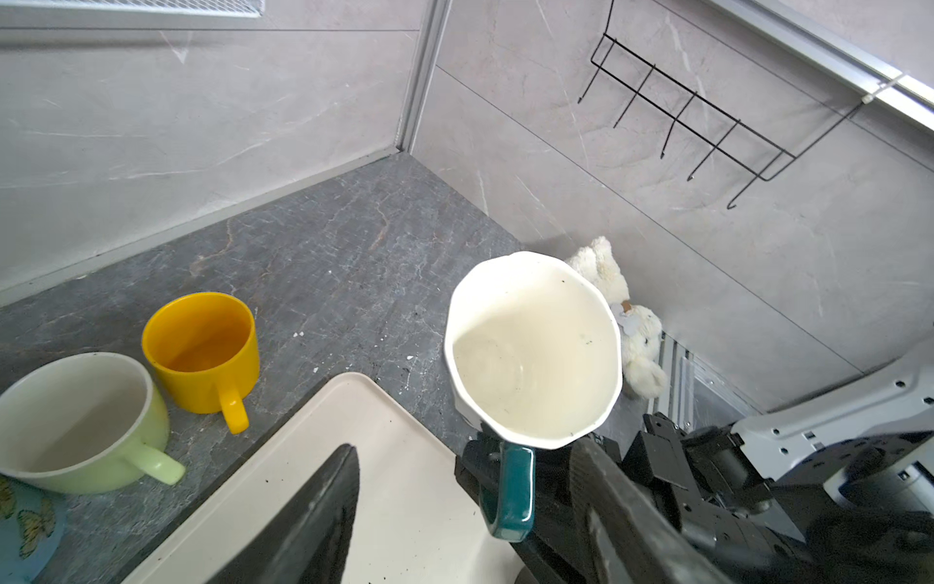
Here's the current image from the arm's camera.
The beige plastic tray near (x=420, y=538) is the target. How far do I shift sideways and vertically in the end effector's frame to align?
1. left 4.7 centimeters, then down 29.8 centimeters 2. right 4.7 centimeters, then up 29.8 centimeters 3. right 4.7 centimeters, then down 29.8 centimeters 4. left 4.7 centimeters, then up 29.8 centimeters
1
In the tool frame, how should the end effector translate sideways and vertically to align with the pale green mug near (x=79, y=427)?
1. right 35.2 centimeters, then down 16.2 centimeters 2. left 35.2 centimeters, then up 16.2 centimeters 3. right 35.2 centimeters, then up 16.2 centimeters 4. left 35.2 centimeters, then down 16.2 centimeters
4
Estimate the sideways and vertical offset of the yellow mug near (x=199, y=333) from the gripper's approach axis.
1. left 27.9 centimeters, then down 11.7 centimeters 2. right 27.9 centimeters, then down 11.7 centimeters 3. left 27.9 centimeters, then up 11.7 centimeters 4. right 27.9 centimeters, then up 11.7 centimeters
1
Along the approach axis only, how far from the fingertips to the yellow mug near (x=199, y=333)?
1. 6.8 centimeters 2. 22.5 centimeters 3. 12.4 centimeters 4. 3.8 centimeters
2
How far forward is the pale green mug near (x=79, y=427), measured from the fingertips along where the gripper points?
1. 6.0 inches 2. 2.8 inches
1
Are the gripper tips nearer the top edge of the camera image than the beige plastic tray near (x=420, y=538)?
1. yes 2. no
1
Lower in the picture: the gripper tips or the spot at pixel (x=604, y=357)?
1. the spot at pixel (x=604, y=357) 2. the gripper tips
2
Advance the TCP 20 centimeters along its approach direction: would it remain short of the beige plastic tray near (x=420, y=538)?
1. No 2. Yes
1
